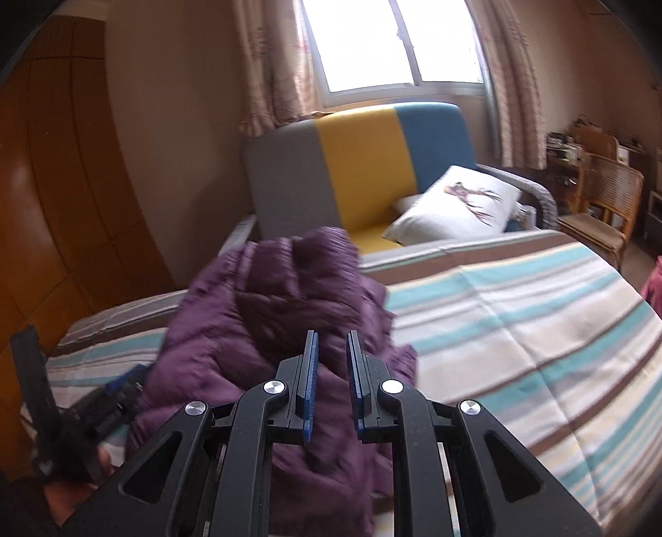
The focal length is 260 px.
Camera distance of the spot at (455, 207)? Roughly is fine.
71 cm.
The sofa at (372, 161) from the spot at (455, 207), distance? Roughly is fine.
49 cm.
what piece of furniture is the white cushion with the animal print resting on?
sofa
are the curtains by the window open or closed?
open
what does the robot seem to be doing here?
it looks like it's handling or folding a puffy purple garment on the bed.
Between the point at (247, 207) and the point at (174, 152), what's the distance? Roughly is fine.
62 cm.
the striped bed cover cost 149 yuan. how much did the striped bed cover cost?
149 yuan
